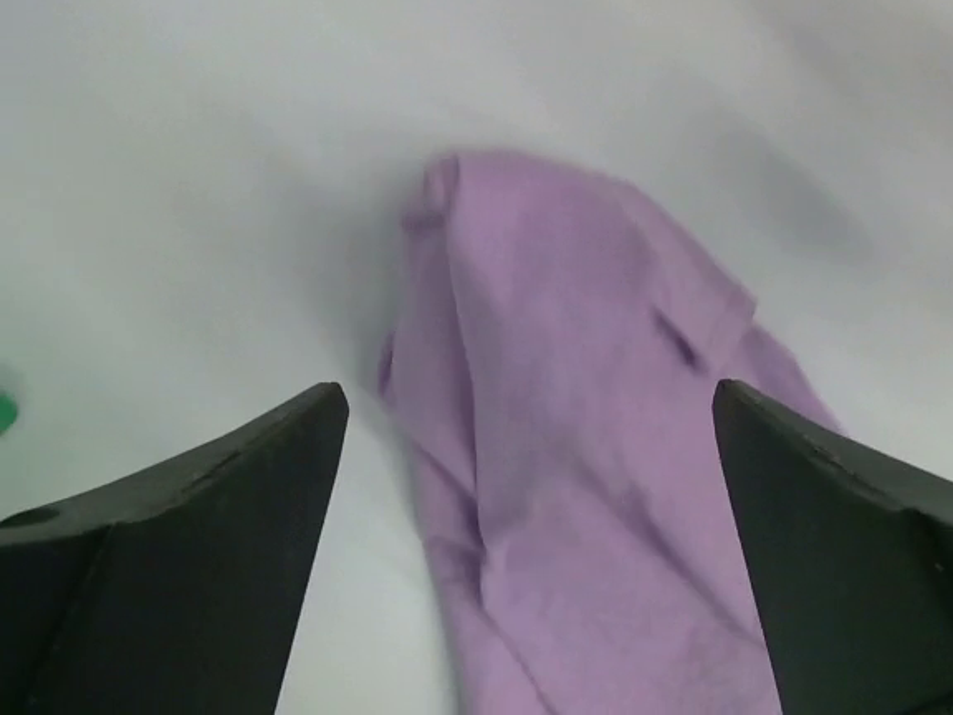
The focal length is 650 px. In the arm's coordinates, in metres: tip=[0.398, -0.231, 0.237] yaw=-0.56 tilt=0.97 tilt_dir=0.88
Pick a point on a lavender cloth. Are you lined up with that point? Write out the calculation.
Lavender cloth: pixel (568, 335)
Where the gripper would land, going straight down: (458, 382)
Offset right in the picture ≈ 0.062 m
Offset up in the picture ≈ 0.027 m
Picture right, in the arm's axes = (cos(yaw), sin(yaw)) = (cos(-0.56), sin(-0.56)) = (0.847, -0.531)
Picture up, in the arm's axes = (-sin(yaw), cos(yaw)) = (0.531, 0.847)
Move = offset right * picture right + offset up * picture up = 0.062 * (0.847, -0.531) + 0.027 * (0.531, 0.847) = (0.067, -0.010) m
Target = tip + move = (0.398, -0.231) + (0.067, -0.010) = (0.465, -0.241) m
Distance to move = sqrt(0.067^2 + (-0.010)^2) = 0.068 m
Lined up (within 0.02 m)? 0.068 >= 0.02, so no
